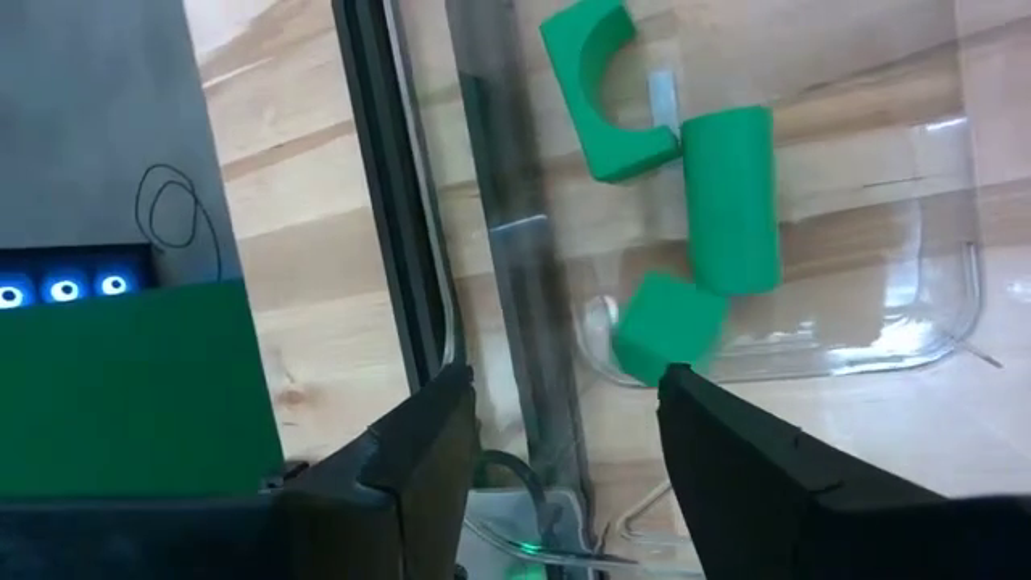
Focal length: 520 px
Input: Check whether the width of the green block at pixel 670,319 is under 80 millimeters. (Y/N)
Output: Y
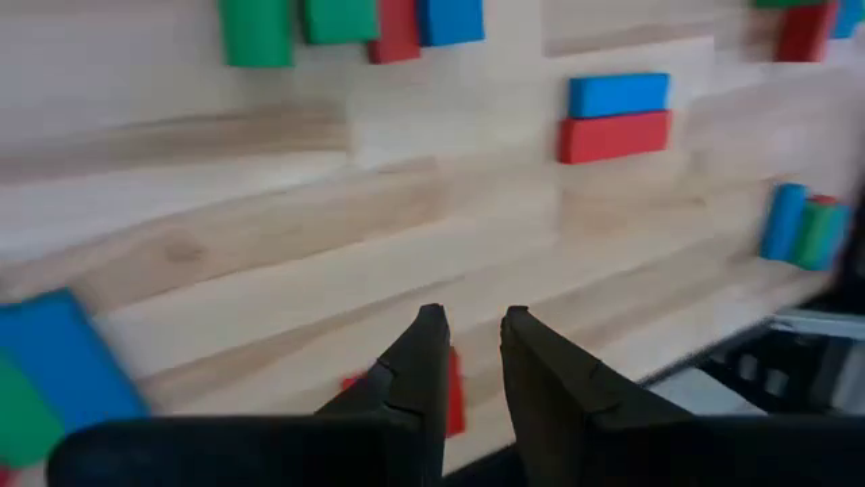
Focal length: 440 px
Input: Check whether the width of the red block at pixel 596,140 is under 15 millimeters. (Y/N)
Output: N
